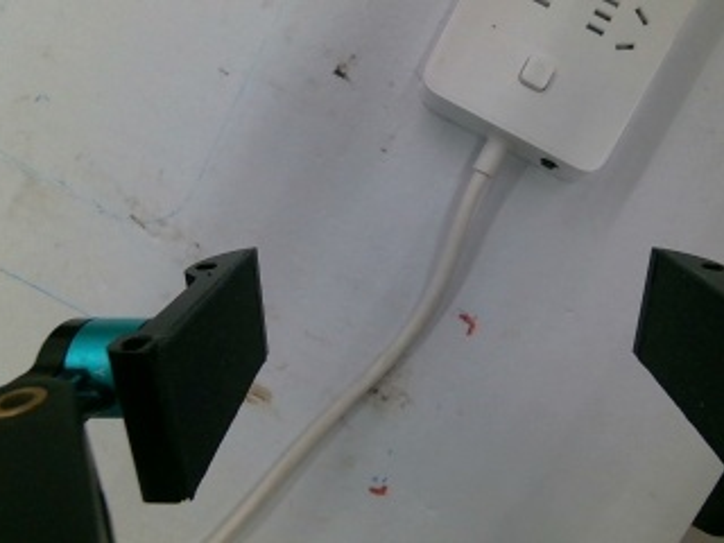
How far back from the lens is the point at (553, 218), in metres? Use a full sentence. Along the camera's viewing axis, the point at (553, 218) is 0.228m out.
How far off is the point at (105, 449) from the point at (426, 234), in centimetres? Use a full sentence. Going straight from the point at (426, 234) to the point at (105, 449) covers 20.2cm.
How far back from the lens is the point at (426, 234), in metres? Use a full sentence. The camera sees the point at (426, 234) at a depth of 0.237m.
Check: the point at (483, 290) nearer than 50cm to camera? Yes.
